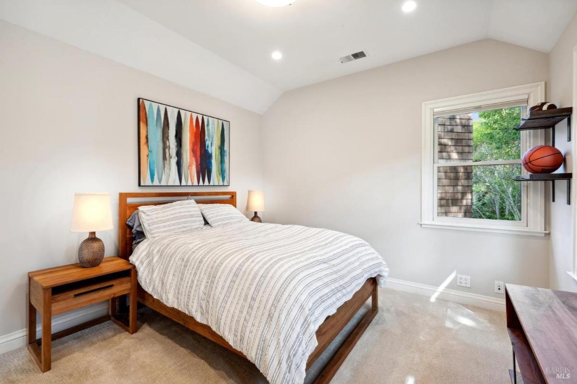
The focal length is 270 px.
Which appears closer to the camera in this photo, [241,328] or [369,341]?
[241,328]

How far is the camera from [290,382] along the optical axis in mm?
1377

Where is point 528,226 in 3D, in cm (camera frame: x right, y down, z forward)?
(229, 33, 260)

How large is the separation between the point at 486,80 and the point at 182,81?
3305mm

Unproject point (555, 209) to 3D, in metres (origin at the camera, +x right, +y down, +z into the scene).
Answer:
(2.29, 0.15, 2.34)

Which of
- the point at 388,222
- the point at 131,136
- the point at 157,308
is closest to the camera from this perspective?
the point at 157,308

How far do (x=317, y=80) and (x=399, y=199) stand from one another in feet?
6.44

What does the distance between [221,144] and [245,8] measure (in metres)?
1.81

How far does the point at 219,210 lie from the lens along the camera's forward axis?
323cm

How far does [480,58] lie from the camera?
9.15 feet

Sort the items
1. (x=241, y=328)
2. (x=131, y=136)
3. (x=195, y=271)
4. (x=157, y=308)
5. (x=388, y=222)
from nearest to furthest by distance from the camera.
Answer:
1. (x=241, y=328)
2. (x=195, y=271)
3. (x=157, y=308)
4. (x=131, y=136)
5. (x=388, y=222)

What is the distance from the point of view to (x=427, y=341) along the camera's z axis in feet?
7.12

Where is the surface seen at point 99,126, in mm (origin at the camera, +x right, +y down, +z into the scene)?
(-1781, -616, 2564)

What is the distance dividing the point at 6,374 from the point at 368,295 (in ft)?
8.93

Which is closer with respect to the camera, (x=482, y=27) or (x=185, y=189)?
(x=482, y=27)

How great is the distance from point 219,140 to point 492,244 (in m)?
3.39

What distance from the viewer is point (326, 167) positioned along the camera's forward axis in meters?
3.81

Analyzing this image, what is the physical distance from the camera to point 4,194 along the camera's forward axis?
2031 millimetres

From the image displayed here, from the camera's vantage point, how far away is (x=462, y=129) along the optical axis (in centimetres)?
301

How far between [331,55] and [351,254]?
88.4 inches

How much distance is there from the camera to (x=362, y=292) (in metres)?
2.38

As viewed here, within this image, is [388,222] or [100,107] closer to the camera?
[100,107]

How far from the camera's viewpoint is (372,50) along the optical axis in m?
2.98
